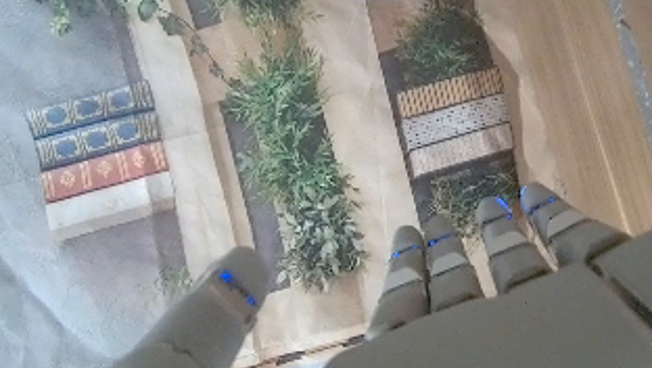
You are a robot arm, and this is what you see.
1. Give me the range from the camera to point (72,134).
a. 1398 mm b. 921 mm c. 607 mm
c
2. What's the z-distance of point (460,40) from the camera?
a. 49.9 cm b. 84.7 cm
a
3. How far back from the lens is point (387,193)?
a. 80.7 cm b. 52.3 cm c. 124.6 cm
b
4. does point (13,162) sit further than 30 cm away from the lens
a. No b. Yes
b
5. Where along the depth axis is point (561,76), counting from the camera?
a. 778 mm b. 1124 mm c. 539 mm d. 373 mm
d
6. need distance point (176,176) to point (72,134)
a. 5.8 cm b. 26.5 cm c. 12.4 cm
c
